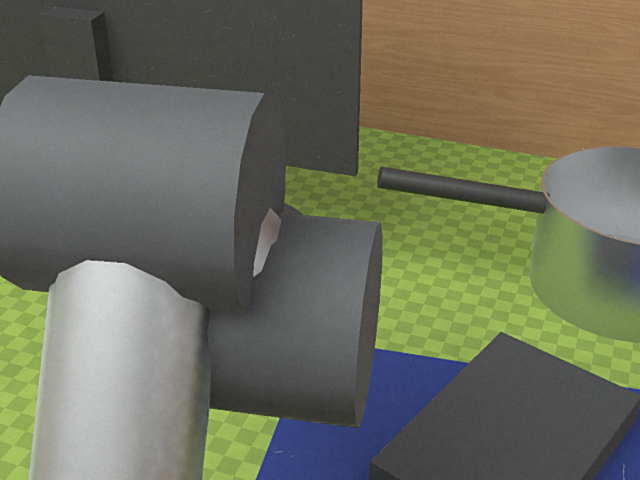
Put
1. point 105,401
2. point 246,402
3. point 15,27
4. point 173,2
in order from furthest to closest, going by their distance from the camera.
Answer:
1. point 15,27
2. point 173,2
3. point 246,402
4. point 105,401

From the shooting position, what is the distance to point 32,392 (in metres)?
0.81

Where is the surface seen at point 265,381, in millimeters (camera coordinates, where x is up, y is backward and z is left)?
(-65, -407, 25)

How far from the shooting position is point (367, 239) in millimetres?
416

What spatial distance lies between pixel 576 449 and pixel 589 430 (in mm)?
26

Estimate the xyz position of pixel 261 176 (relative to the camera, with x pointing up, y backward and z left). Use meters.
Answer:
(0.029, -0.401, 0.027)

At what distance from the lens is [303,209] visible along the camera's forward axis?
1.07m

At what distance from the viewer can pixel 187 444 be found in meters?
0.40

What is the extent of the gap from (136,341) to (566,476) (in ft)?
1.41

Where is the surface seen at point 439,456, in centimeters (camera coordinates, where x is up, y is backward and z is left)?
(-17.2, -69.9, -9.5)

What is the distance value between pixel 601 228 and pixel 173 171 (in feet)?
2.48

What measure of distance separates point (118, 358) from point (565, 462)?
1.446ft

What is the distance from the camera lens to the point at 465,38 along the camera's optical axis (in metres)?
1.14

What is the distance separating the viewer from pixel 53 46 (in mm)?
845

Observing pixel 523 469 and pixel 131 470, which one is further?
pixel 523 469

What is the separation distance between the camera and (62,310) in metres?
0.39

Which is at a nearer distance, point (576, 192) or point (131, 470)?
point (131, 470)

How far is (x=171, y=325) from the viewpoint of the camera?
38.5 cm

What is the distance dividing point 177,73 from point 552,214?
0.39 m

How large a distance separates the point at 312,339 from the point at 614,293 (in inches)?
20.73

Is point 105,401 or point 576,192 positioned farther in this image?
point 576,192

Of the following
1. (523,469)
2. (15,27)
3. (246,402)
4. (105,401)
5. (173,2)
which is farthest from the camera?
(15,27)

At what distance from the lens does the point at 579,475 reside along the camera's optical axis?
682 mm
